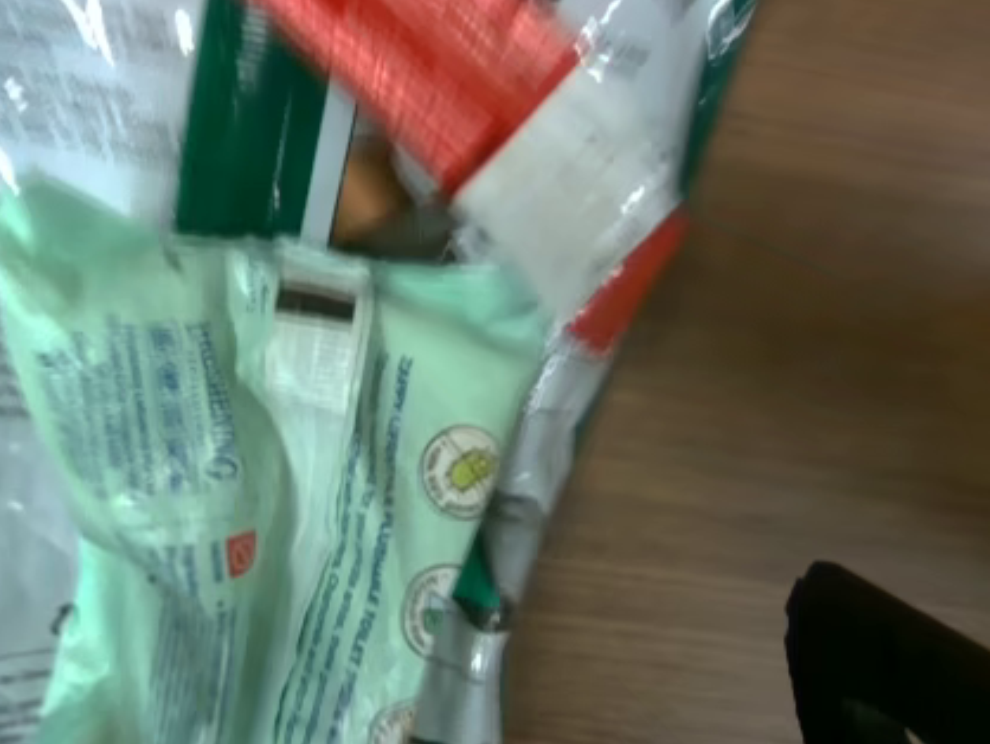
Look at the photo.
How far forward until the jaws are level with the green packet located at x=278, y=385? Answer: ~19 mm
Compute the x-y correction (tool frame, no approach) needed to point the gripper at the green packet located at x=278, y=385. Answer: left 14 mm, then up 22 mm
